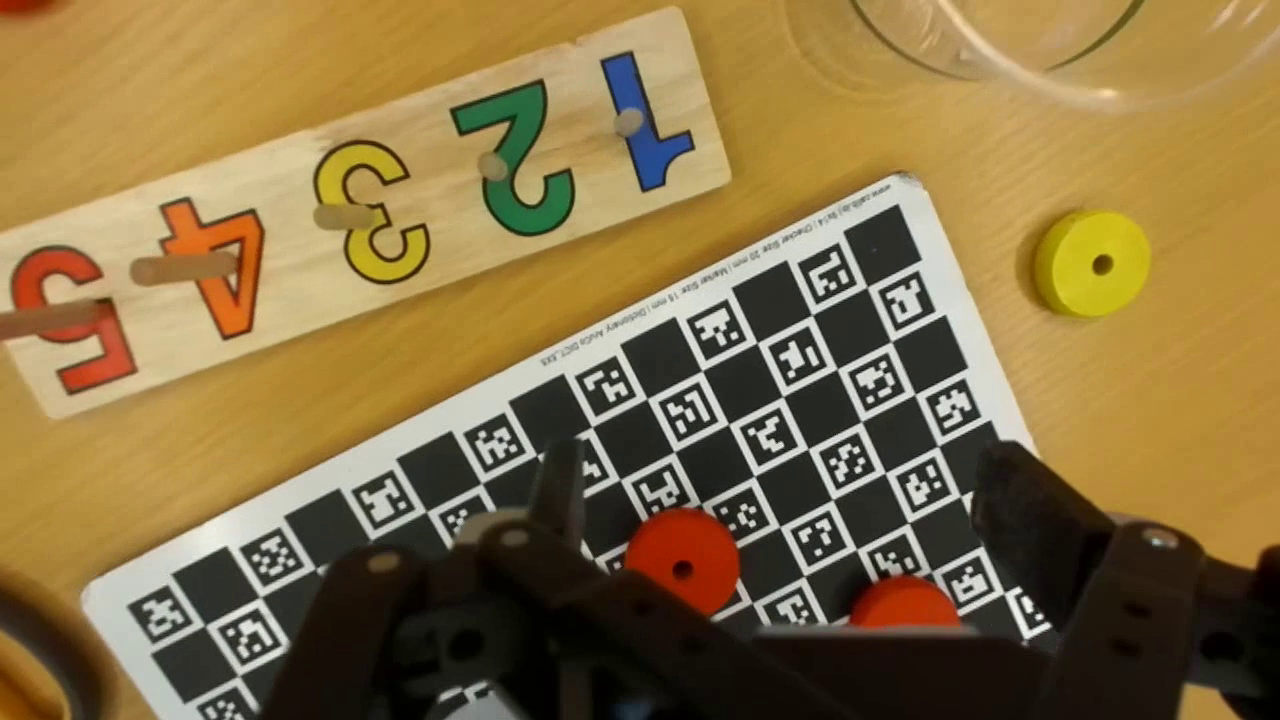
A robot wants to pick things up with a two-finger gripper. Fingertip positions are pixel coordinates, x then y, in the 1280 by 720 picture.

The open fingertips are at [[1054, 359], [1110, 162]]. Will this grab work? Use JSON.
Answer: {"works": true}

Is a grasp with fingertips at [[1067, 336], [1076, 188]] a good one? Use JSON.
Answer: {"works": true}

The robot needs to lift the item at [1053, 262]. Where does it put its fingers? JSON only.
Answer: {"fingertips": [[1067, 345], [1103, 178]]}

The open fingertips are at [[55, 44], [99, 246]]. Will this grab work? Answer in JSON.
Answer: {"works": false, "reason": "misses"}

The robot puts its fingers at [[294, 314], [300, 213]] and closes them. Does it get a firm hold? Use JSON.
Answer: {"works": false, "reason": "misses"}

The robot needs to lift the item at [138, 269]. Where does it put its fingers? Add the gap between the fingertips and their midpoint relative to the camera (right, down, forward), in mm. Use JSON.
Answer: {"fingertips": [[188, 209], [199, 314]], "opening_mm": 29, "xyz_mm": [-124, -28, 202]}

